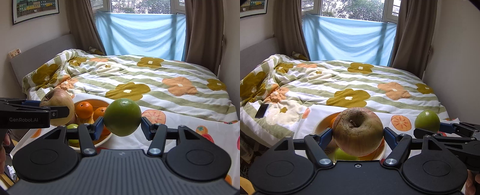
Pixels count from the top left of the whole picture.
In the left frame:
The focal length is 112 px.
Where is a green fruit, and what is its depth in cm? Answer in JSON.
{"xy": [122, 117], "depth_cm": 12.5}
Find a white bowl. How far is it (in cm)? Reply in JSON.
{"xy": [103, 141], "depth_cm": 25.1}
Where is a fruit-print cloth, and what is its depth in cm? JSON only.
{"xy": [192, 123], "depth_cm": 30.0}
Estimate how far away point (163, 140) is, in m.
0.068
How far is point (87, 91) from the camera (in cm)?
84.8
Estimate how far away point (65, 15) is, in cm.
130.3
